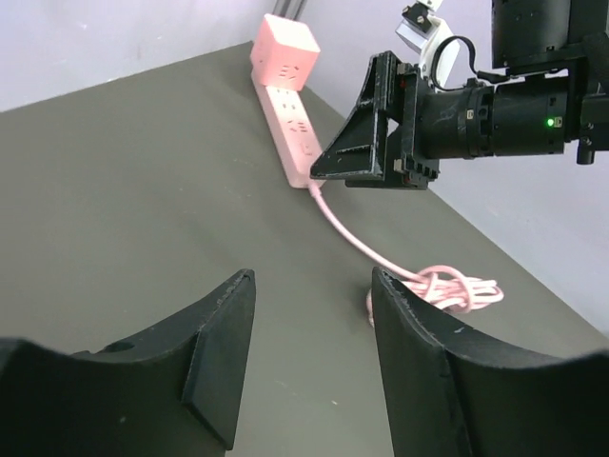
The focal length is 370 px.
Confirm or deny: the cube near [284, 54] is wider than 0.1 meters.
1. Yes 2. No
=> 2
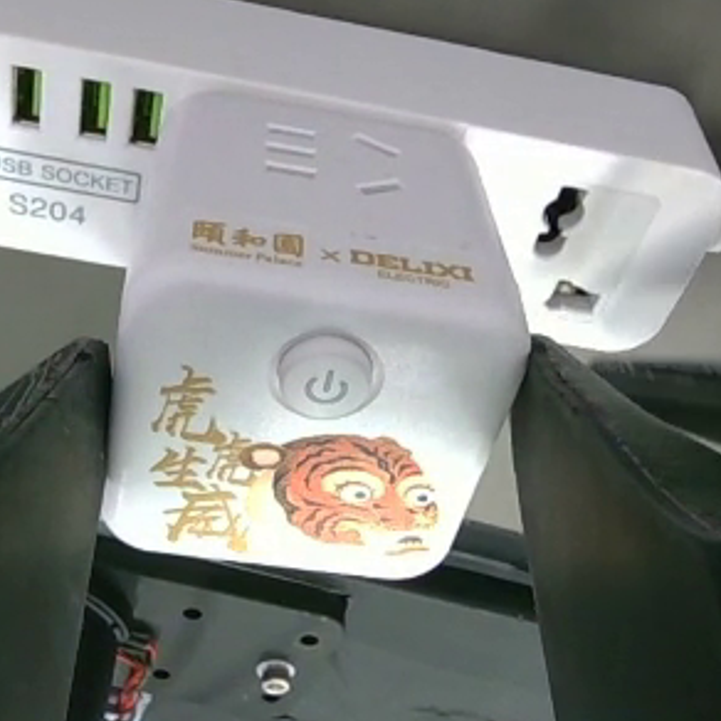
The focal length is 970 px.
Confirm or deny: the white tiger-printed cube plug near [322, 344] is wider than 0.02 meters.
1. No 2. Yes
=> 2
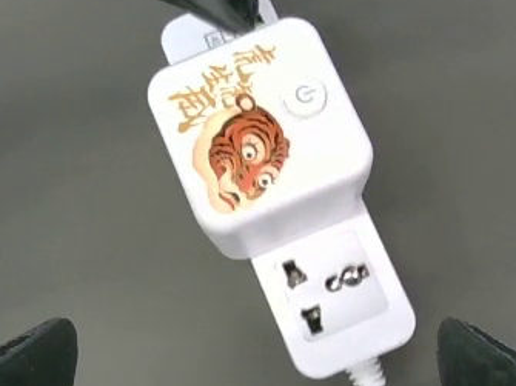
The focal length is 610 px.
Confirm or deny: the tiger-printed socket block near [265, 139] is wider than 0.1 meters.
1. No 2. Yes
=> 1
